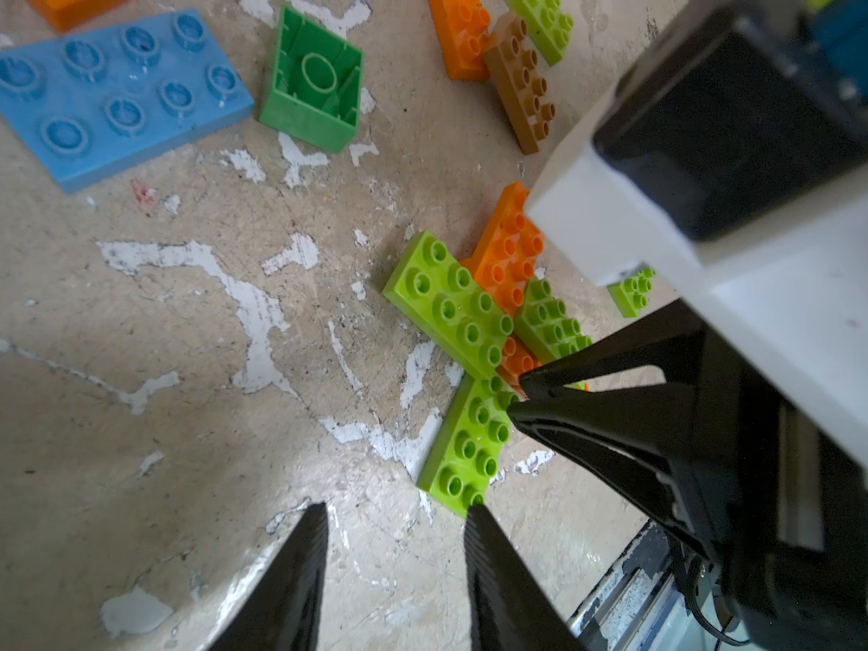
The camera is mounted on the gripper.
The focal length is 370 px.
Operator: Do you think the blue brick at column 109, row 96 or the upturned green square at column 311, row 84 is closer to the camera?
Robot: the blue brick
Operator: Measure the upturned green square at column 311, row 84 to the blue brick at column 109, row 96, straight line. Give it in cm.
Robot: approximately 6.0 cm
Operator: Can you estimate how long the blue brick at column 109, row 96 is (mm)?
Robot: approximately 63 mm
